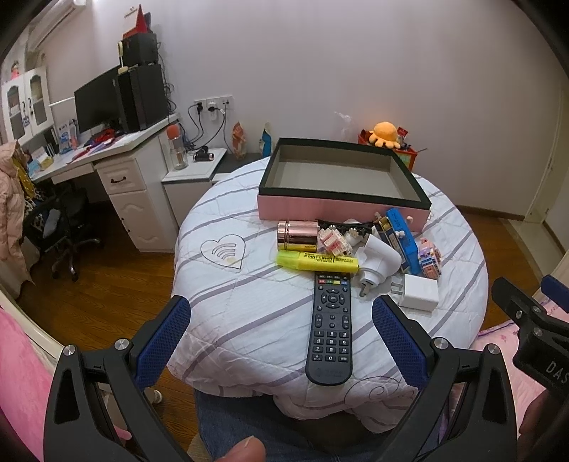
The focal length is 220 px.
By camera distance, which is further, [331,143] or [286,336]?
[331,143]

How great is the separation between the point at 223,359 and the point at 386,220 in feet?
0.867

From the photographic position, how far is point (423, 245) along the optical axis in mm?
258

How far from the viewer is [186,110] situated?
114.0cm

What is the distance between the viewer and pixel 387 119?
1.126 m

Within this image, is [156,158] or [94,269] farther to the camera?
[94,269]

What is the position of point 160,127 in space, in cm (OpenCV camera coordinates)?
(-66.2, -59.3, 98.5)

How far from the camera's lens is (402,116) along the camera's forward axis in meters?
1.090

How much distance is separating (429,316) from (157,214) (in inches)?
47.82

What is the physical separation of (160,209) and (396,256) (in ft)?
3.870

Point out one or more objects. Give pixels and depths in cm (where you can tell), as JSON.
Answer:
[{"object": "office chair", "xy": [60, 227]}, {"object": "monitor", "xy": [96, 103]}, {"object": "white striped quilt", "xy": [249, 306], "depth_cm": 24.1}]

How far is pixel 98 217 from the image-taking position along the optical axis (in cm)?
157.6

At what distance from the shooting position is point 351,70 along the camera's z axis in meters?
0.952

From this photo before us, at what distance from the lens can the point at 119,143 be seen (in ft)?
2.602

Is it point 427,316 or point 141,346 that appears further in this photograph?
point 427,316

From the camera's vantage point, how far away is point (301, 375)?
0.184m

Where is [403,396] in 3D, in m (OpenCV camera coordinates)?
(0.139, 0.181, 0.165)

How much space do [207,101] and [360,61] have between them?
0.940 metres
